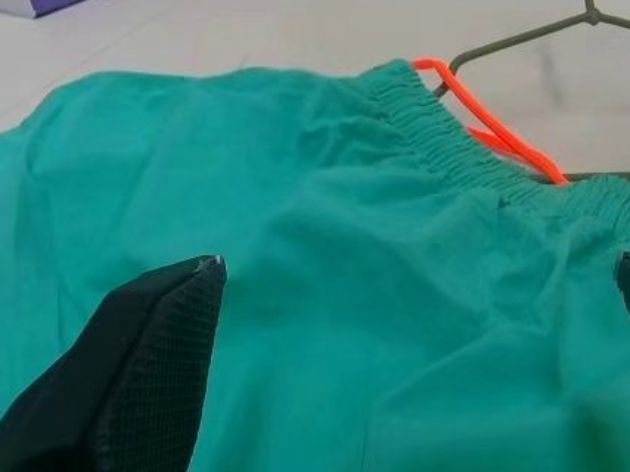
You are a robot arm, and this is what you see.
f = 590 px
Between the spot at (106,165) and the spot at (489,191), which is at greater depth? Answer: Between the spot at (106,165) and the spot at (489,191), the object deeper in the scene is the spot at (106,165).
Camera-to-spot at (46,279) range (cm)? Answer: Judging by eye, the spot at (46,279) is 19.8 cm from the camera.
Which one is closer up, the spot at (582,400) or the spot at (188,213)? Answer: In this photo, of the spot at (582,400) and the spot at (188,213), the one closer to the camera is the spot at (582,400).
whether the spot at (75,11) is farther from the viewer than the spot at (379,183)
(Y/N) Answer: Y
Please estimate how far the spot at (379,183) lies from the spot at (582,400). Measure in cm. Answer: As the crow flies, the spot at (379,183) to the spot at (582,400) is 9.7 cm.
